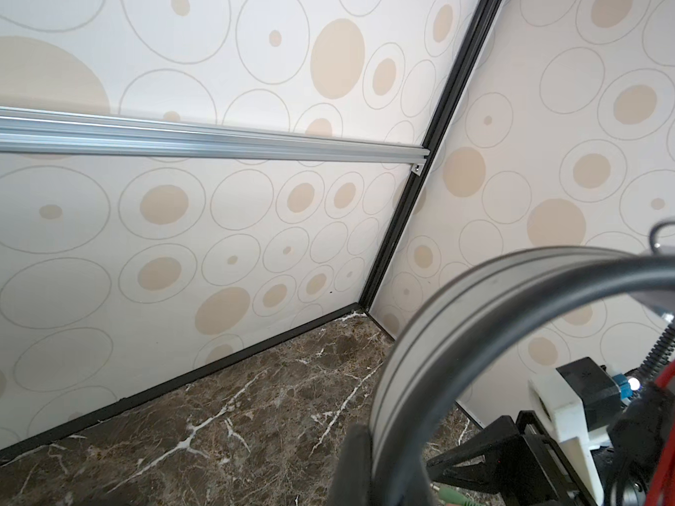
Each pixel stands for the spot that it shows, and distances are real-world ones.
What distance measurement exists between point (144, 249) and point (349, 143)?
347mm

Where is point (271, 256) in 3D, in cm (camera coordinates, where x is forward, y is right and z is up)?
(66.8, -12.2, -0.7)

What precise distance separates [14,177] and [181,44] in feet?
0.67

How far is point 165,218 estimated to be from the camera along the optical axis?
1.620 feet

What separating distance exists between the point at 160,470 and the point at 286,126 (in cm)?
50.5

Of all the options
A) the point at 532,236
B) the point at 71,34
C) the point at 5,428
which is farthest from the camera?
the point at 532,236

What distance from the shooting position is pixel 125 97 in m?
0.38

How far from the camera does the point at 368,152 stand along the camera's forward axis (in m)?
0.62

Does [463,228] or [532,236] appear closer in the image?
[532,236]

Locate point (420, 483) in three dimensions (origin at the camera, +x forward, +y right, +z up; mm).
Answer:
(65, 17, -43)

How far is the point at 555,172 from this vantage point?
0.60 m

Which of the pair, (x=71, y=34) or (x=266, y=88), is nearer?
(x=71, y=34)

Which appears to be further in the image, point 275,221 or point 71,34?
point 275,221

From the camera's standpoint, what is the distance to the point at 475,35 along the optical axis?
64.9 cm

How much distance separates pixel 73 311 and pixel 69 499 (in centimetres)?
22.3

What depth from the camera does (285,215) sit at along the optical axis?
62.8 centimetres

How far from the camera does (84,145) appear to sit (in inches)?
14.01

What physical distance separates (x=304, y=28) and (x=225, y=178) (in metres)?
0.22

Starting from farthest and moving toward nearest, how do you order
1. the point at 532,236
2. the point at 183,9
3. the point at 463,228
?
the point at 463,228 → the point at 532,236 → the point at 183,9

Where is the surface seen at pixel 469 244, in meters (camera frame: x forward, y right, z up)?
(0.746, 0.311, 0.018)

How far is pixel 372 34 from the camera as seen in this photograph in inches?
20.63

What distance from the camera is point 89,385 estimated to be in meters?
0.56

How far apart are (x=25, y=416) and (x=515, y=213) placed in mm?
861
